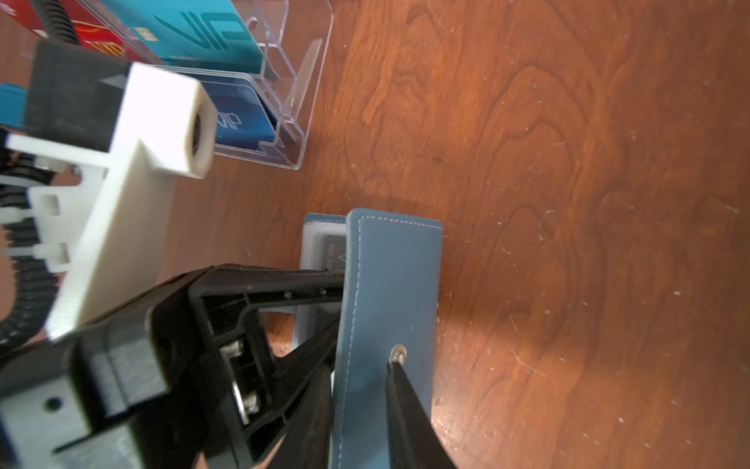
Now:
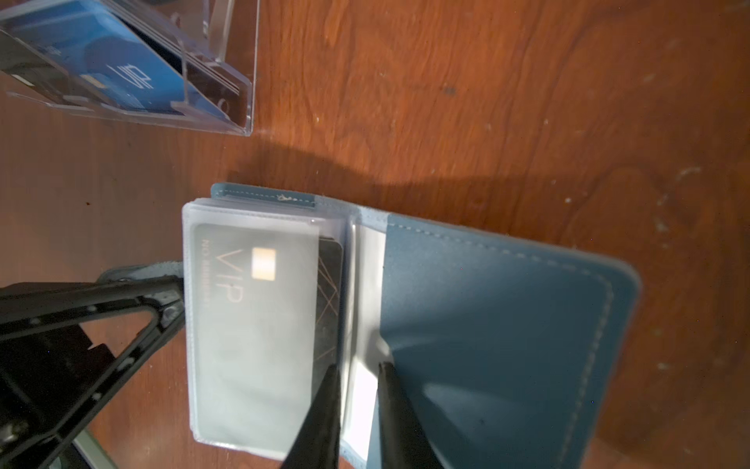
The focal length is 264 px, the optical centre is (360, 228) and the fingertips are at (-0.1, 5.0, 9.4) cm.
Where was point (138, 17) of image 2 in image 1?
[262, 91]
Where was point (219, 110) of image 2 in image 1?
[284, 150]
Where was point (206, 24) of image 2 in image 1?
[292, 100]
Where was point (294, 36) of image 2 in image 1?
[341, 114]
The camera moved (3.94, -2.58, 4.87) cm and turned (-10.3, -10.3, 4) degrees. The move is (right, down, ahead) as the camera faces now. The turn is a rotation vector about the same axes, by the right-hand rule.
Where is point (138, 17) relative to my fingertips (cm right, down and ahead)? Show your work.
Same point in image 1: (262, 91)
Lens distortion: small
With the camera's turn undone = (262, 91) rotated by (10.3, 10.3, -4) degrees = (294, 40)
Disparity in x = 294 − 138 = 156 px
Pixels from centre = 294 − 360 = -66 px
Depth = (focal length × move right − pixels from centre × move ahead) / disparity = (264 × 3.94 − (-66) × 4.87) / 156 = (1040.16 − (-321.42)) / 156 = 1361.58 / 156 = 8.7 cm
Right of the camera ≈ -7.3 cm
Down from the camera ≈ -6.6 cm
Offset = (right, down, depth) − fingertips = (-7.3, -6.6, 8.7) − (-0.1, 5.0, 9.4) = (-7.2, -11.6, -0.7) cm
If I closed now, would that point be between the fingertips? no
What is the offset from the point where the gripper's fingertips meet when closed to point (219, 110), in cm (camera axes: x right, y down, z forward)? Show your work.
Same point in image 1: (284, 150)
Lens distortion: small
With the camera's turn undone = (284, 150) rotated by (10.3, 10.3, -4) degrees = (323, 103)
Disparity in x = 323 − 219 = 104 px
Pixels from centre = 323 − 360 = -37 px
Depth = (focal length × move right − pixels from centre × move ahead) / disparity = (264 × 3.94 − (-37) × 4.87) / 104 = (1040.16 − (-180.19)) / 104 = 1220.35 / 104 = 11.7 cm
Right of the camera ≈ -6.2 cm
Down from the camera ≈ -4.9 cm
Offset = (right, down, depth) − fingertips = (-6.2, -4.9, 11.7) − (-0.1, 5.0, 9.4) = (-6.1, -9.9, 2.3) cm
If I closed now, would that point be between the fingertips? no
